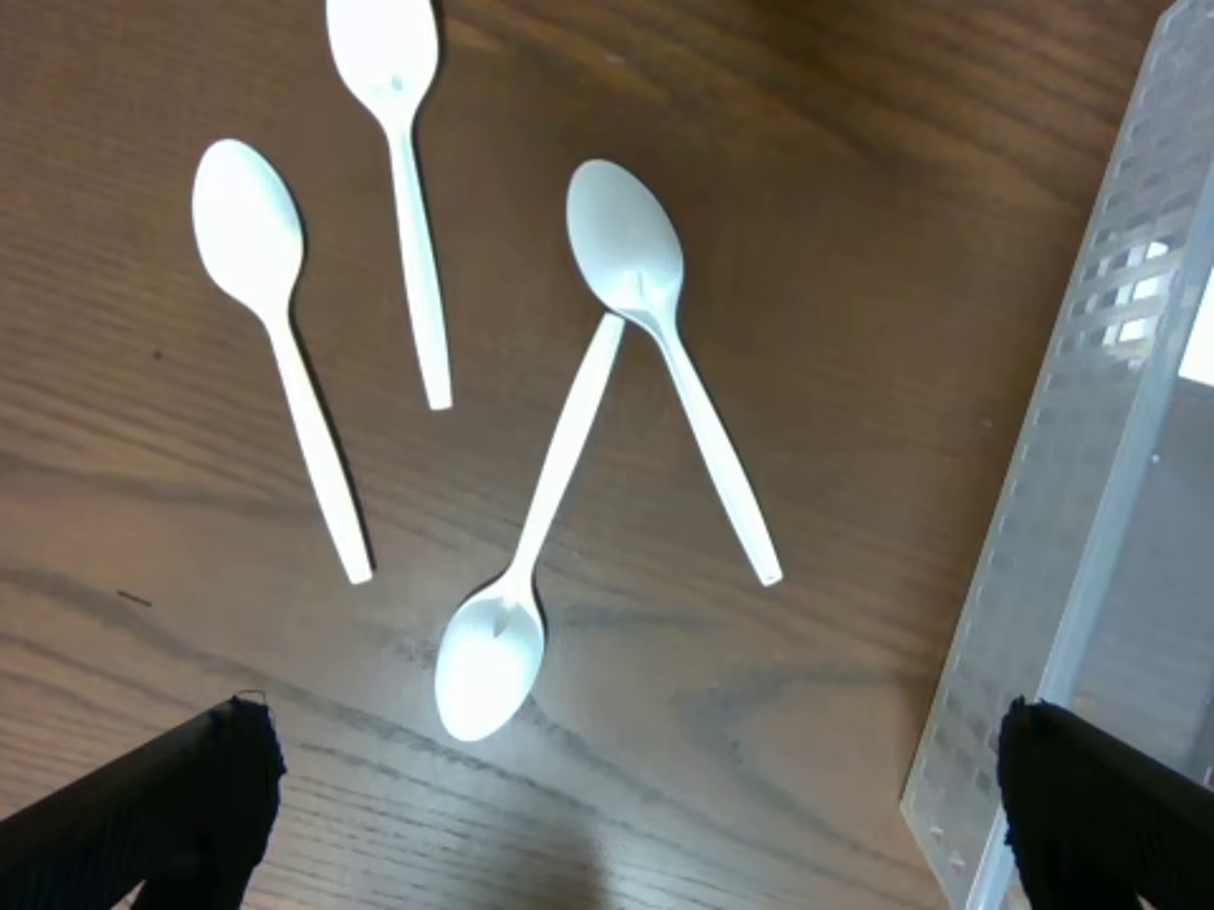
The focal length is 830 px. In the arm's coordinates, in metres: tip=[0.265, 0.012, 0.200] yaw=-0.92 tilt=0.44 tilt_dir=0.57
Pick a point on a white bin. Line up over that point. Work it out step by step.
White bin: pixel (1200, 592)
Where the gripper would land: (605, 534)
Gap right in the image ≈ 0.226 m
Gap up in the image ≈ -0.020 m
Image right, in the arm's axes = (cos(yaw), sin(yaw)) = (cos(-0.92), sin(-0.92)) = (0.606, -0.796)
Image up, in the arm's axes = (-sin(yaw), cos(yaw)) = (0.796, 0.606)
Move = gap right · image right + gap up · image up = 0.226 · (0.606, -0.796) + (-0.020) · (0.796, 0.606) = (0.121, -0.192) m
Goal = tip + move = (0.265, 0.012) + (0.121, -0.192) = (0.386, -0.180) m
Length of the move = √(0.121² + (-0.192)²) = 0.227 m
Lined up before moving (within 0.02 m)? 0.227 ≥ 0.02, so no
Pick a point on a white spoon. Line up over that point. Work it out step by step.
White spoon: pixel (246, 216)
Where the gripper would land: (605, 534)
Gap right in the image ≈ -0.130 m
Gap up in the image ≈ 0.114 m
Image right, in the arm's axes = (cos(yaw), sin(yaw)) = (cos(-0.92), sin(-0.92)) = (0.606, -0.796)
Image up, in the arm's axes = (-sin(yaw), cos(yaw)) = (0.796, 0.606)
Move = gap right · image right + gap up · image up = -0.130 · (0.606, -0.796) + 0.114 · (0.796, 0.606) = (0.012, 0.173) m
Goal = tip + move = (0.265, 0.012) + (0.012, 0.173) = (0.277, 0.185) m
Length of the move = √(0.012² + 0.173²) = 0.173 m
Lined up before moving (within 0.02 m)? 0.173 ≥ 0.02, so no
